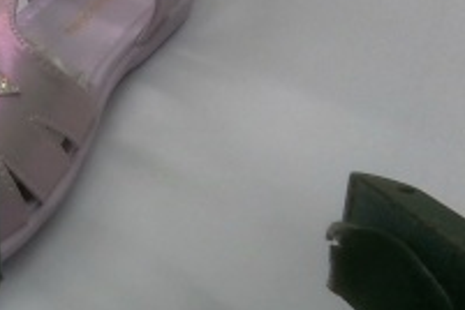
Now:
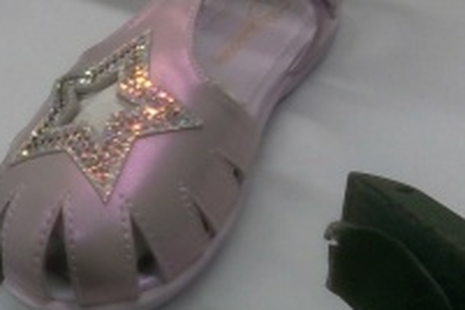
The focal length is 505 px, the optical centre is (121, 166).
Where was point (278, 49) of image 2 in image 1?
[129, 20]
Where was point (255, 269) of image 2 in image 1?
[88, 237]
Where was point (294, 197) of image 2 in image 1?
[134, 166]
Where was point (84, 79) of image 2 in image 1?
out of view
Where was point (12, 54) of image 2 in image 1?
out of view
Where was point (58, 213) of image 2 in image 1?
out of view
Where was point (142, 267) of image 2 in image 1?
out of view
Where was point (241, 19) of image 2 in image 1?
out of view
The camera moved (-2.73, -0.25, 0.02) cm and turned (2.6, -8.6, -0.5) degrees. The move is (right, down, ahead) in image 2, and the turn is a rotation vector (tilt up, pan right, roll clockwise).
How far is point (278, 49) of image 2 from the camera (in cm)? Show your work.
In image 1: (129, 20)
Lens distortion: small
With the camera's turn undone = (129, 20) rotated by (-2.6, 8.6, 0.5) degrees = (206, 43)
Parallax in x = 206 - 278 = -72 px
Pixels from centre = 206 - 121 = 85 px
Depth = (focal length * move right - pixels from centre * move ahead) / parallax = (505 * (-2.73) - 85 * 0.02) / (-72) = (-1378.65 - 1.7) / (-72) = -1380.35 / (-72) = 19.2 cm
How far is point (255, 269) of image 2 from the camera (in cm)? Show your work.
In image 1: (88, 237)
Lens distortion: small
With the camera's turn undone = (88, 237) rotated by (-2.6, 8.6, 0.5) degrees = (163, 261)
Parallax in x = 163 - 255 = -92 px
Pixels from centre = 163 - 121 = 42 px
Depth = (focal length * move right - pixels from centre * move ahead) / parallax = (505 * (-2.73) - 42 * 0.02) / (-92) = (-1378.65 - 0.84) / (-92) = -1379.49 / (-92) = 15.0 cm
